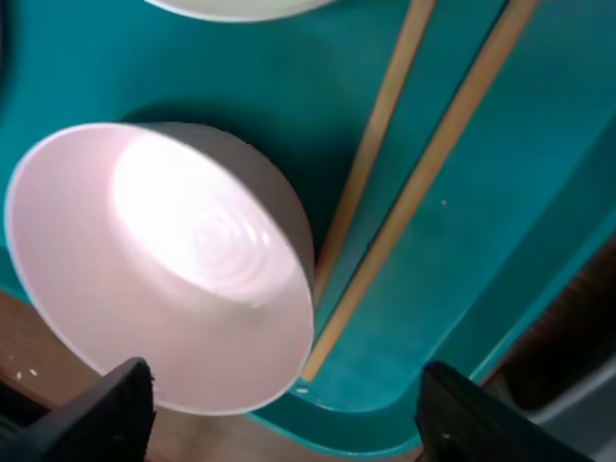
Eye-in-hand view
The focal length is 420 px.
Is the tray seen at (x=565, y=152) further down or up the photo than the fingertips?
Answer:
The tray seen at (x=565, y=152) is further up in the photo.
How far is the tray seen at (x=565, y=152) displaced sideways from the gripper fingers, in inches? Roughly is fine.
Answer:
Maybe 3 inches to the right.
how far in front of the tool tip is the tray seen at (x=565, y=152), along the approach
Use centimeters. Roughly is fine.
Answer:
Looks like 5 centimeters.
